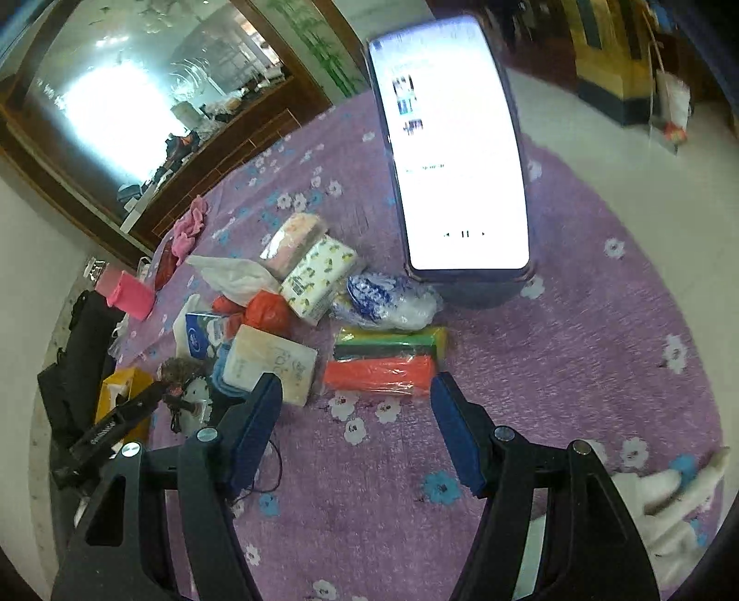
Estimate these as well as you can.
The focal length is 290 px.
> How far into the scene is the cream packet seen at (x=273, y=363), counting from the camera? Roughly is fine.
207 mm
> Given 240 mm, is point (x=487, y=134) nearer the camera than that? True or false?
true
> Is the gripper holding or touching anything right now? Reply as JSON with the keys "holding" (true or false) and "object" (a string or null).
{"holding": false, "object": null}
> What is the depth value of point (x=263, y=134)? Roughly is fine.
1009 mm
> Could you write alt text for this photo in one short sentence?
Dark gripper fingers reach over a purple floral cloth with small packets and a lit phone on it.
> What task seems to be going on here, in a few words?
Possibly picking up or sorting small packets
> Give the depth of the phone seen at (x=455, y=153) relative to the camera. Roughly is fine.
129 mm
